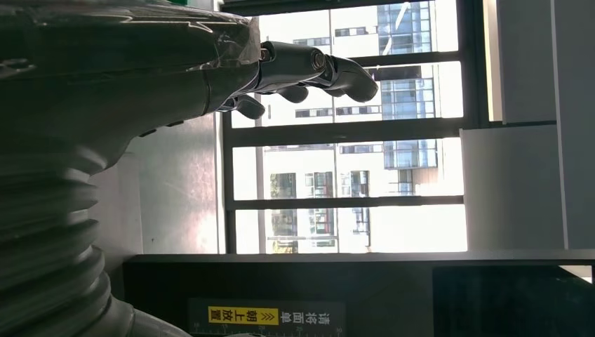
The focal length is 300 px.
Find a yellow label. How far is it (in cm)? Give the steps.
Position in the image: (266, 317)
Opposite edges: (207, 314), (278, 316)
Apparent span = sqrt((278 - 207)^2 + (316 - 314)^2) = 71 px
Real span ≈ 8.6 cm
Distance = focal length * real span / apparent span = 300 * 8.6 / 71 = 36.3 cm
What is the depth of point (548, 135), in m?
1.588
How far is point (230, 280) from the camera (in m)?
0.360
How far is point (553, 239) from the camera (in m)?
1.547
